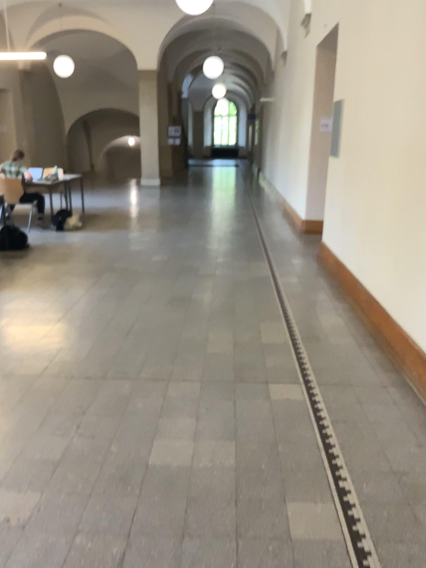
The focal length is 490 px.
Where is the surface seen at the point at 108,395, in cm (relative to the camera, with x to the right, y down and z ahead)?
(-60, 64, 280)

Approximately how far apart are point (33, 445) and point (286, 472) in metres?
1.20

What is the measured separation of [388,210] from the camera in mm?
3584

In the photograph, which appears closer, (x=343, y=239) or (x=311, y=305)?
(x=311, y=305)

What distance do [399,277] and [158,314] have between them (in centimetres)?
194

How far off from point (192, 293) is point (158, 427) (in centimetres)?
224

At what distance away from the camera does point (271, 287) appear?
4.89 metres

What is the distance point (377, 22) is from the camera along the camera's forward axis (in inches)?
156

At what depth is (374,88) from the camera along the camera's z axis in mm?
4042

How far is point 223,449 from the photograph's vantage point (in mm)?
2335

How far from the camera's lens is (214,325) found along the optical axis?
3885mm

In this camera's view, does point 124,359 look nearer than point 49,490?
No

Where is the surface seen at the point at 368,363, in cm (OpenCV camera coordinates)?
(103, 53, 323)

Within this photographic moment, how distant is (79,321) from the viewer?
3.92 m

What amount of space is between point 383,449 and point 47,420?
1.70m

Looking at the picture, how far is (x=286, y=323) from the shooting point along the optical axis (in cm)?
395

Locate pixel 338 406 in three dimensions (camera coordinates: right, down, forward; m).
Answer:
(0.70, 0.68, 2.71)

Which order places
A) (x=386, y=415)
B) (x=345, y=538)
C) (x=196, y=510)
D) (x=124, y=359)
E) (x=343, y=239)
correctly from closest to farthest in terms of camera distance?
(x=345, y=538) < (x=196, y=510) < (x=386, y=415) < (x=124, y=359) < (x=343, y=239)

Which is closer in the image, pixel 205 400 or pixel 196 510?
pixel 196 510

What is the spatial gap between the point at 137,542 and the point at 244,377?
139cm

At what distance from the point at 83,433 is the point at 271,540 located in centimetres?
109

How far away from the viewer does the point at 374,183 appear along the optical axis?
3956mm

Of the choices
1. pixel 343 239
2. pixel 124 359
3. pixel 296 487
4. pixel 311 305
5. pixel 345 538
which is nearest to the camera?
pixel 345 538
